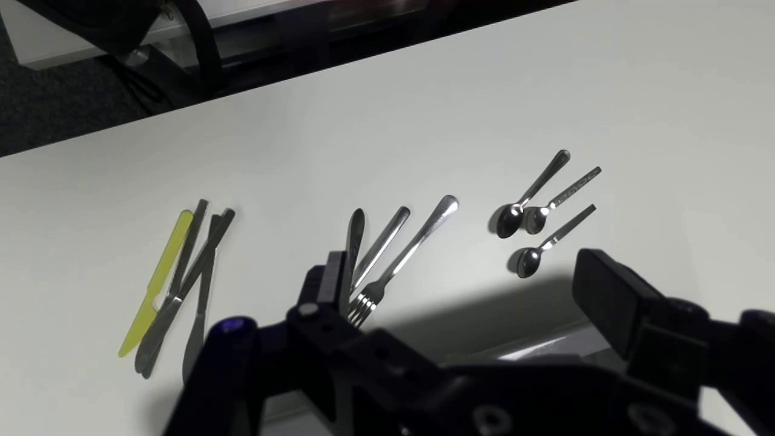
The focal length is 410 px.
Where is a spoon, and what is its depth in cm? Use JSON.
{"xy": [510, 220], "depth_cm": 49.5}
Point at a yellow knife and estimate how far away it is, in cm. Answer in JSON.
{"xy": [146, 313], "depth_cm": 47.0}
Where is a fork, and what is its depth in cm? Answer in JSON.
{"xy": [370, 297], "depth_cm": 49.4}
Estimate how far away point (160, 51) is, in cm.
51.4
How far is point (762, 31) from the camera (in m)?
0.53
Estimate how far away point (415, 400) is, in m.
0.08
